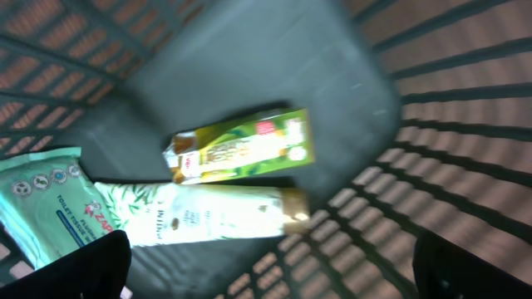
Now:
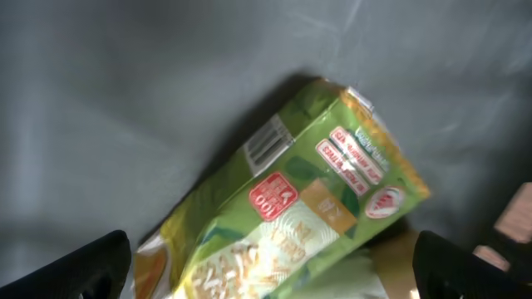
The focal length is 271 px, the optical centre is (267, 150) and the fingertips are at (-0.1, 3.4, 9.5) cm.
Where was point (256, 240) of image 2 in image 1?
[250, 141]
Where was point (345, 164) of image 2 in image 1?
[291, 130]
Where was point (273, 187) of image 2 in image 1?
[267, 124]
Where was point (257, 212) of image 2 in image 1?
[255, 131]
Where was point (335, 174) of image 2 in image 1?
[288, 131]
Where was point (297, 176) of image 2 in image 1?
[274, 126]
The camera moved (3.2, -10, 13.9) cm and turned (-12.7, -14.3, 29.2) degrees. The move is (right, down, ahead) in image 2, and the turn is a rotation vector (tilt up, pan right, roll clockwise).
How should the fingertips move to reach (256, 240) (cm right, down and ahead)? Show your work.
Same point in image 1: (250, 141)
Lens distortion: small
With the camera's turn undone = (250, 141) rotated by (12.7, 14.3, -29.2) degrees = (298, 74)
Shift in y = 74 − 240 = -166 px
Pixels from centre = 74 − 150 = -76 px
Depth = (focal length × move down − pixels from centre × move ahead) / shift = (271 × (-10) − (-76) × 13.9) / (-166) = (-2710 − (-1056.4)) / (-166) = -1653.6 / (-166) = 10.0 cm
Right of the camera = (x − centre x) × depth / focal length = (256 − 267) × 10.0 / 271 = -0.4 cm
Down from the camera = (y − centre y) × depth / focal length = (240 − 150) × 10.0 / 271 = 3.3 cm
Offset = (right, down, depth) − fingertips = (-0.4, 3.3, 10.0) − (-0.1, 3.4, 9.5) = (-0.3, -0.1, 0.5) cm
Between the fingers? yes
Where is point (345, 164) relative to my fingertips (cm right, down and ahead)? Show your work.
Same point in image 1: (291, 130)
Lens distortion: small
With the camera's turn undone = (291, 130) rotated by (12.7, 14.3, -29.2) degrees = (332, 39)
Shift in y = 39 − 164 = -125 px
Pixels from centre = 39 − 150 = -111 px
Depth = (focal length × move down − pixels from centre × move ahead) / shift = (271 × (-10) − (-111) × 13.9) / (-125) = (-2710 − (-1542.9)) / (-125) = -1167.1 / (-125) = 9.3 cm
Right of the camera = (x − centre x) × depth / focal length = (345 − 267) × 9.3 / 271 = 2.7 cm
Down from the camera = (y − centre y) × depth / focal length = (164 − 150) × 9.3 / 271 = 0.5 cm
Offset = (right, down, depth) − fingertips = (2.7, 0.5, 9.3) − (-0.1, 3.4, 9.5) = (2.8, -2.9, -0.2) cm
Between the fingers? no
